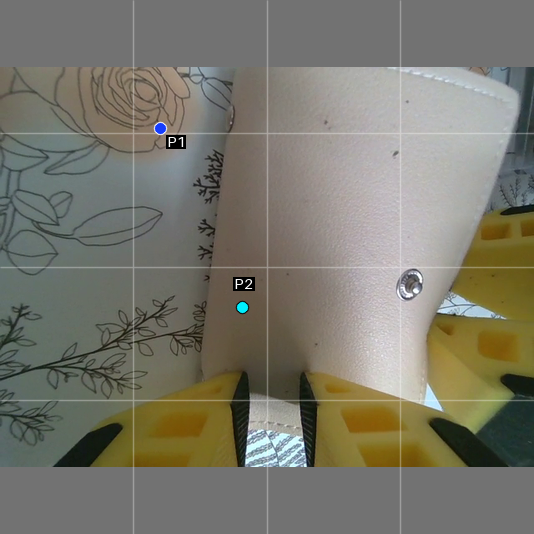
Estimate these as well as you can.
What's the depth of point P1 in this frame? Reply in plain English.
It's roughly 3.1 in from the lens.
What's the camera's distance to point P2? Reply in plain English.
Estimated at 3.4 in.
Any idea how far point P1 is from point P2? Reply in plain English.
Looks like 1.9 in.
